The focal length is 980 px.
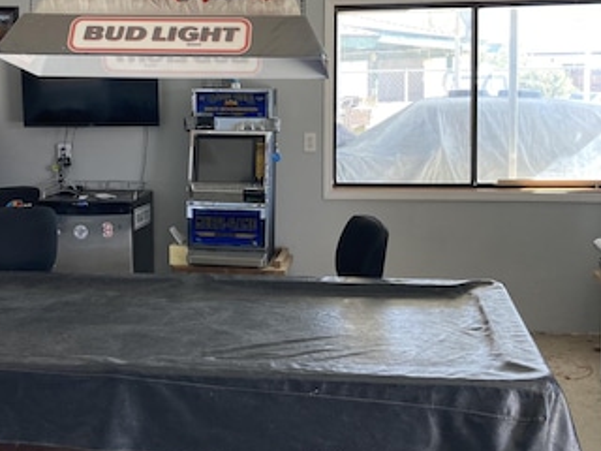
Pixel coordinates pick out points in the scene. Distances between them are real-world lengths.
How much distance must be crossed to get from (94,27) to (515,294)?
3775 mm

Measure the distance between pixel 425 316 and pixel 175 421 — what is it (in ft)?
3.67

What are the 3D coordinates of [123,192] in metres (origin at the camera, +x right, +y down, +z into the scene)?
(-1.13, -0.21, 6.18)

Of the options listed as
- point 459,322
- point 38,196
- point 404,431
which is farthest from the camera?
point 38,196

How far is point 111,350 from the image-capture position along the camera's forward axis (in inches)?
120

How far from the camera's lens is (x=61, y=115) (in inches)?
243

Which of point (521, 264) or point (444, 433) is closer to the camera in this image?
point (444, 433)

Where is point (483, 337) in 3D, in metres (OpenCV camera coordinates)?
(0.59, 0.36, 3.27)

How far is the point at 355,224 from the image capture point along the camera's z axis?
4.52 metres

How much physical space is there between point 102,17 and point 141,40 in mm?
181

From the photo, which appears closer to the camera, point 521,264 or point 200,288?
point 200,288

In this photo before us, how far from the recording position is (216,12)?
10.8 feet

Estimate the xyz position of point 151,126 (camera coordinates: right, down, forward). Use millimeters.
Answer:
(-970, -641, 6274)

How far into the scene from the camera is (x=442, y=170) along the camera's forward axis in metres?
6.26

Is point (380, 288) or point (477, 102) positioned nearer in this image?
point (380, 288)

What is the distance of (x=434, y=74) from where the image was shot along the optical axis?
20.4 feet

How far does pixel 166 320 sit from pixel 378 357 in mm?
840

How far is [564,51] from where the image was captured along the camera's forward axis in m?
6.15

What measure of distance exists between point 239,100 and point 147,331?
276cm

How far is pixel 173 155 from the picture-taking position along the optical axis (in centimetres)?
633

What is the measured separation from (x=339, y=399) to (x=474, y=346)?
0.60m

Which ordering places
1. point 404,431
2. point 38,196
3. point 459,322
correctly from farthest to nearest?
point 38,196 → point 459,322 → point 404,431

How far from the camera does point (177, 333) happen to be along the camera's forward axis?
3275mm
